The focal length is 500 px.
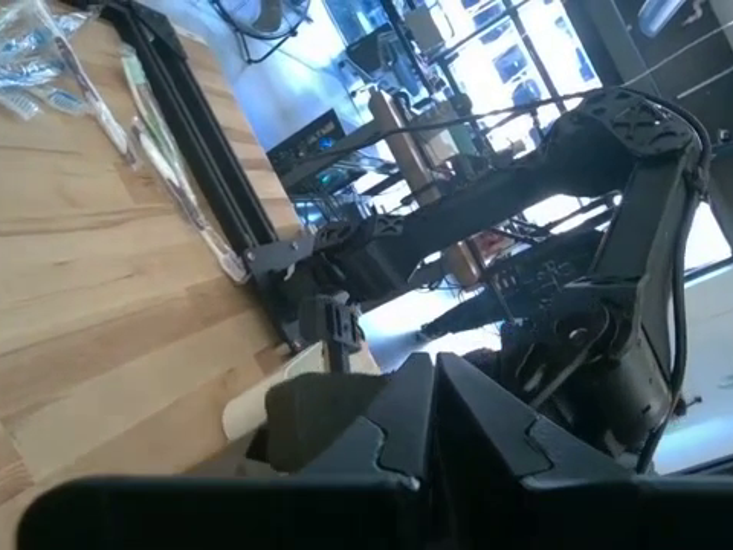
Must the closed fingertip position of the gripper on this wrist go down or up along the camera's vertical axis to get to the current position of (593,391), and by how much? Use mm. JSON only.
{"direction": "down", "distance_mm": 40}

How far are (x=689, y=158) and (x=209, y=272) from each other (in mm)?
436

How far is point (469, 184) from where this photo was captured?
1.553 feet

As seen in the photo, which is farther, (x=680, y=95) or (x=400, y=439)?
(x=680, y=95)

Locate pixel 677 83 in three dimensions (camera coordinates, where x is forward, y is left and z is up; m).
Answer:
(3.702, -2.427, 1.497)

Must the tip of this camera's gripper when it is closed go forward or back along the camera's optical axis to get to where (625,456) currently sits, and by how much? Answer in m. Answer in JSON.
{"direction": "forward", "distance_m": 0.151}

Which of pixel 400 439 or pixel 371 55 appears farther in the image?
pixel 371 55

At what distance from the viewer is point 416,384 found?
0.086 meters

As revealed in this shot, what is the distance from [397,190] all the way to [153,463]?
272.3 cm

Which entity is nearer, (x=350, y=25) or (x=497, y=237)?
(x=497, y=237)

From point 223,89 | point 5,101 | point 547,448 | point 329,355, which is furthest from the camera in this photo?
point 223,89

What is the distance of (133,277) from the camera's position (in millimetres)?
428

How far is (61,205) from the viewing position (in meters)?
0.400

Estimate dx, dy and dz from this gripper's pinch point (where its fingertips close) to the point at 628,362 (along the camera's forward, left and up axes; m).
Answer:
(0.133, -0.116, -0.024)

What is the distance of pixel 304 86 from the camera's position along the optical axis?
12.130 feet

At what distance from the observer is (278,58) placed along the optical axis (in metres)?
3.495

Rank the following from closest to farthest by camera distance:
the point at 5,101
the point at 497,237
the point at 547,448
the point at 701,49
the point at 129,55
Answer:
1. the point at 547,448
2. the point at 5,101
3. the point at 129,55
4. the point at 497,237
5. the point at 701,49

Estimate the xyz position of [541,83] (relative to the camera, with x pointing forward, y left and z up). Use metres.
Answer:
(3.921, -1.417, 1.549)

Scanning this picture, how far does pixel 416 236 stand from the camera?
0.499m

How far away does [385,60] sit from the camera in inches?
163.18

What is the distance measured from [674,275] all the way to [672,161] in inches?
3.42

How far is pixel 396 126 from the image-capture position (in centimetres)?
177.1

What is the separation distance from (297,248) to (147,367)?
0.918 ft

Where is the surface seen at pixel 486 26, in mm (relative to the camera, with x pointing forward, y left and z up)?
(3927, -969, 1996)

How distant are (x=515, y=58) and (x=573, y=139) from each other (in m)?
4.022

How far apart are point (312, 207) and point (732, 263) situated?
3603 mm

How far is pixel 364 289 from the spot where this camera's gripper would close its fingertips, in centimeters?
42.0
